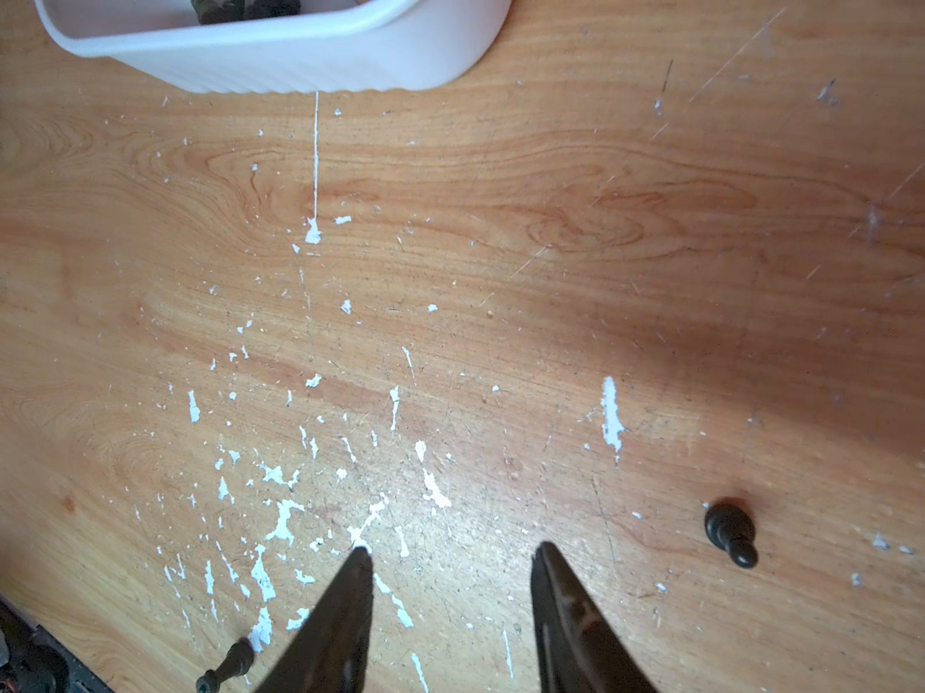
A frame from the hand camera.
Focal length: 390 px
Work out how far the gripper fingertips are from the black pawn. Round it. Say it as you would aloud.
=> eleven centimetres
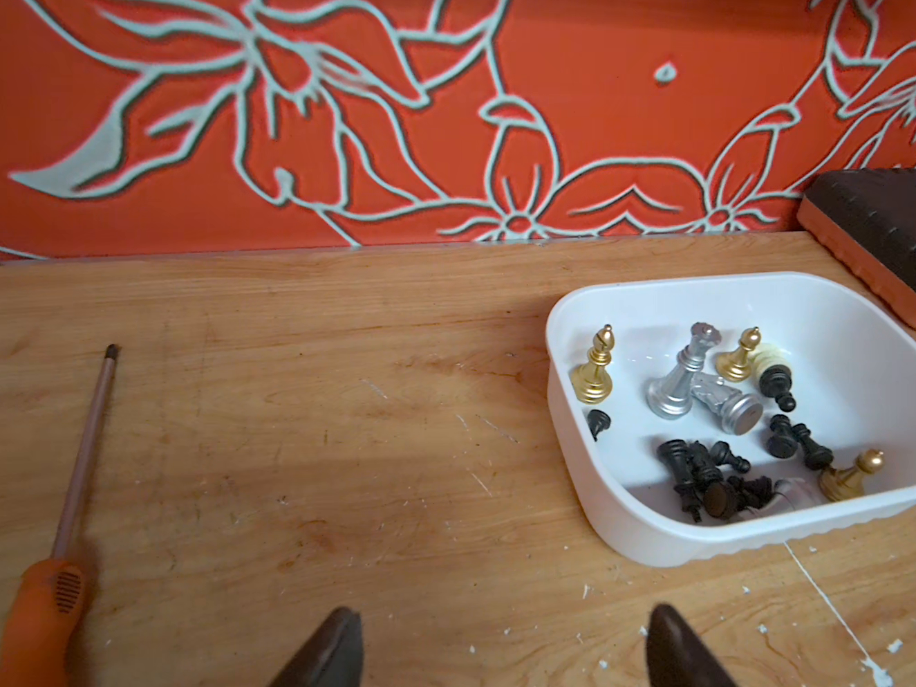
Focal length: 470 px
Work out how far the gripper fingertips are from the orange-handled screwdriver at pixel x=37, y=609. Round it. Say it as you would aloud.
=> twenty-two centimetres
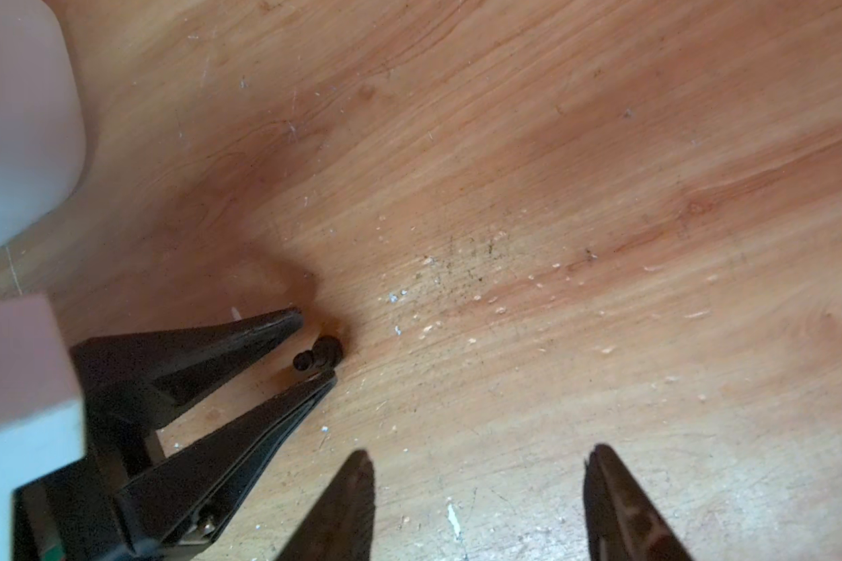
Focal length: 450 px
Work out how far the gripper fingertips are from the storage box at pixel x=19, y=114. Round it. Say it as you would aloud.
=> thirty-two centimetres
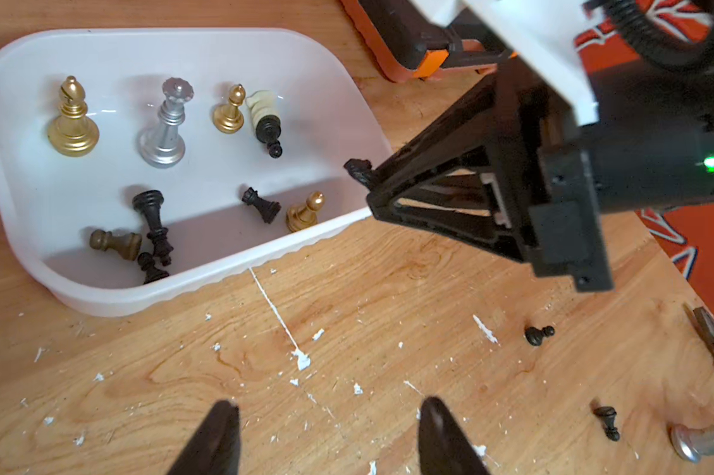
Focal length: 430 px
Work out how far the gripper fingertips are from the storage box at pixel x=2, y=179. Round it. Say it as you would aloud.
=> nineteen centimetres
